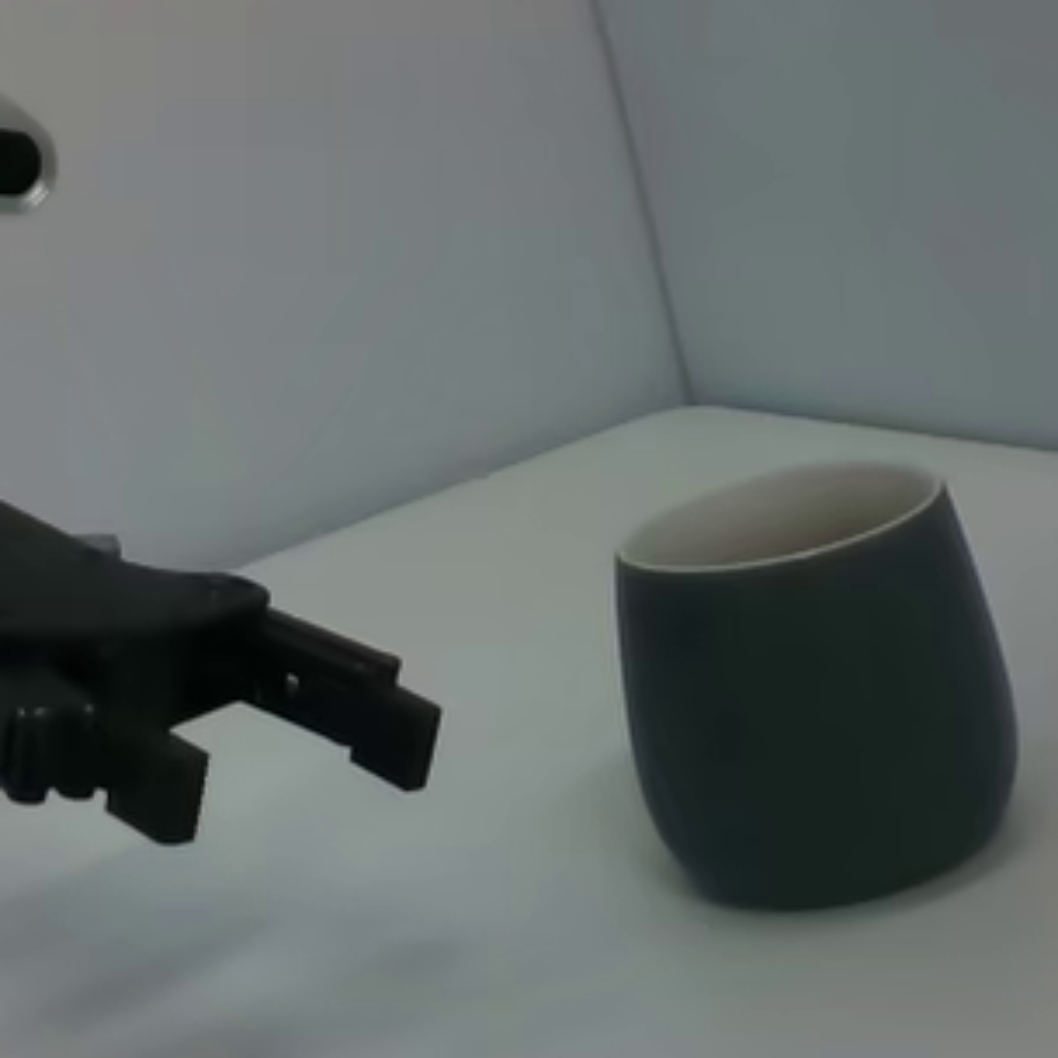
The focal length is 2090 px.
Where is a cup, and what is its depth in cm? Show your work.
Position in the image: (823, 740)
Edges: (628, 726), (999, 652)
Size in pixels = √((999 − 628)² + (726 − 652)²) = 378 px
True size ≈ 9.1 cm
Distance from the camera = focal length × true size / size in pixels = 2090 × 9.1 / 378 = 50.3 cm
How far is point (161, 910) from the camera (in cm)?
59.0
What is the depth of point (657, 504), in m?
0.862
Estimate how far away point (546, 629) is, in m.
0.745
